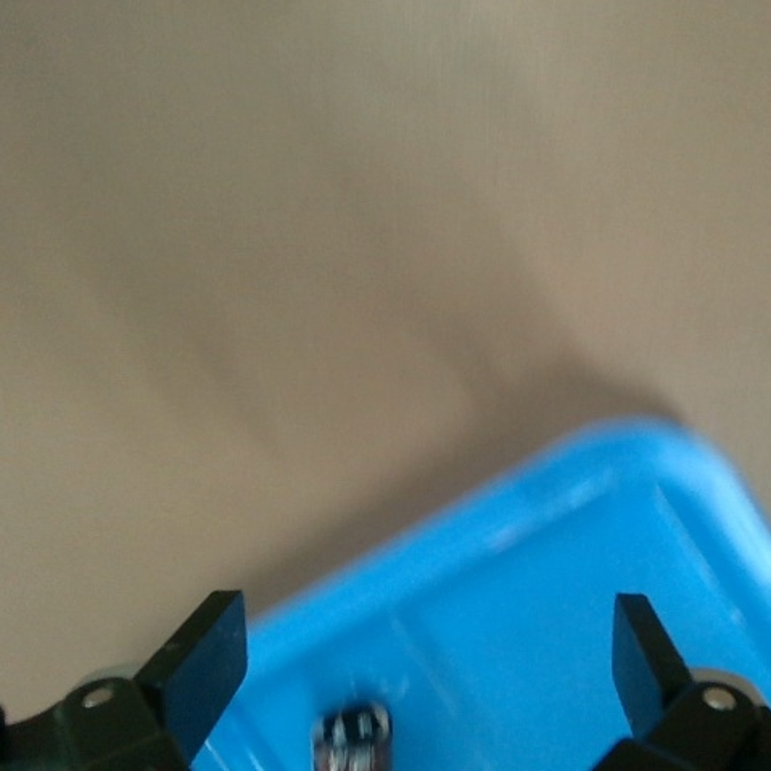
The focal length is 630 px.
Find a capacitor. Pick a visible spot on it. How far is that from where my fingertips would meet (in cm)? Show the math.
Where the fingertips would meet: pixel (429, 627), depth ≈ 16.4 cm
Capacitor: pixel (353, 734), depth ≈ 23.3 cm
Ahead = object depth - fingertip depth = 23.3 - 16.4 = 6.9 cm
Right of the fingertips ≈ -3.3 cm
Down from the fingertips ≈ 6.7 cm
Distance = sqrt(ahead^2 + right^2 + down^2) = sqrt(6.9^2 + (-3.3)^2 + 6.7^2) = 10.2 cm
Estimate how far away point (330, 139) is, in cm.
21.7
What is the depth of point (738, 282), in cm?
19.9
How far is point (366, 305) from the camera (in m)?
0.22
